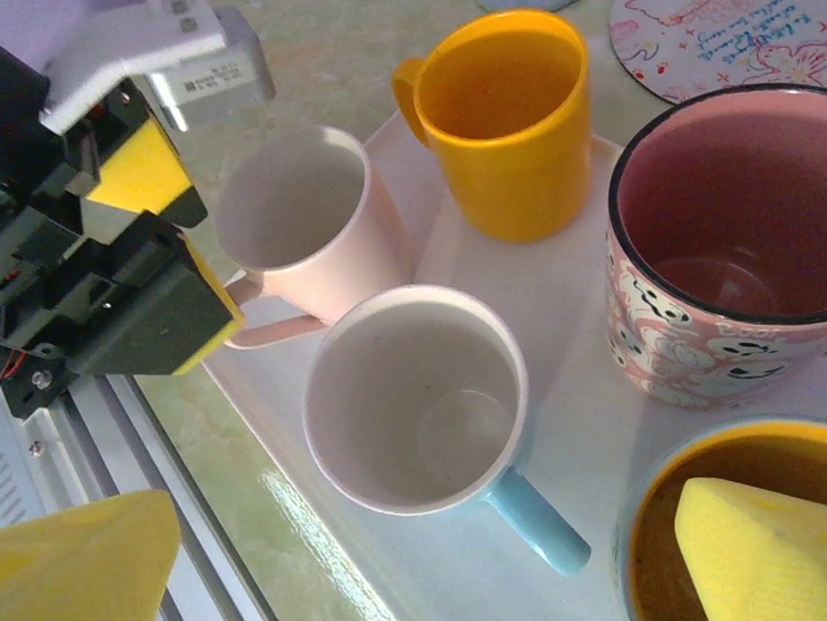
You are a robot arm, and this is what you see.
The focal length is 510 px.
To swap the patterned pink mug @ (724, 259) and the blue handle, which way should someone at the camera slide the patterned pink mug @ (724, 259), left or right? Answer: left
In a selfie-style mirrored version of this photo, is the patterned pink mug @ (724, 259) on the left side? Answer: yes
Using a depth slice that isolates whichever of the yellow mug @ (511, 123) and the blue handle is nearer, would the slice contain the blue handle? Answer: yes
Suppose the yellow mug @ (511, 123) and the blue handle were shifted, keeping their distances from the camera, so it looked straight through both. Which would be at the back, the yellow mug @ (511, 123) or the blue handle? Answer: the yellow mug
